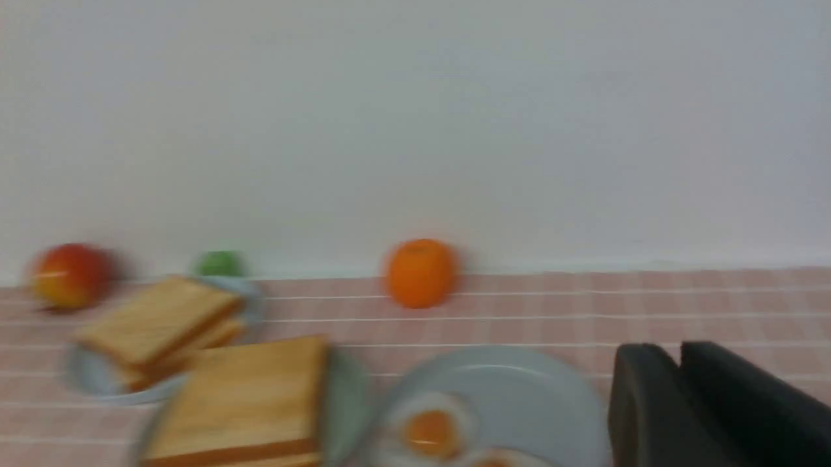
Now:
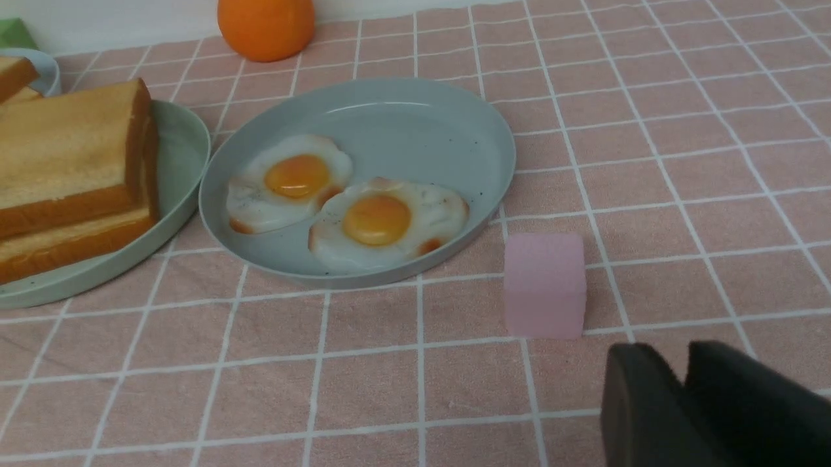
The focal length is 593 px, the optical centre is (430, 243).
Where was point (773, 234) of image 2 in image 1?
out of view
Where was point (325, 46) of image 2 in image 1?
[461, 297]
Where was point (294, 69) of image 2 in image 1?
[436, 318]
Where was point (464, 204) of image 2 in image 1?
out of view
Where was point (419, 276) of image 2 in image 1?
out of view
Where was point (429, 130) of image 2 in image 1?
[542, 400]
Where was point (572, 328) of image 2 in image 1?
out of view
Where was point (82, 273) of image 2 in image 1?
out of view
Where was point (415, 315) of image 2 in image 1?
out of view
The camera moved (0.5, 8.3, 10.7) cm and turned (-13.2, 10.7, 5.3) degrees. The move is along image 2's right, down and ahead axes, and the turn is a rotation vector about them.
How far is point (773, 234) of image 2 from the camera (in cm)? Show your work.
In image 1: out of view, so can't triangulate
Estimated depth ~ 30.3 cm
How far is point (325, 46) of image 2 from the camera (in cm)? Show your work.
In image 1: (461, 297)
Lens distortion: small
Without the rotation = (461, 297) rotated by (13.2, -10.7, -5.3) degrees = (348, 161)
Shift in y = 161 - 46 = 115 px
Pixels from centre = 161 - 243 = -82 px
Depth = (focal length * move down - pixels from centre * move ahead) / shift = (593 * 8.3 - (-82) * 10.7) / 115 = (4921.9 - (-877.4)) / 115 = 5799.3 / 115 = 50.4 cm
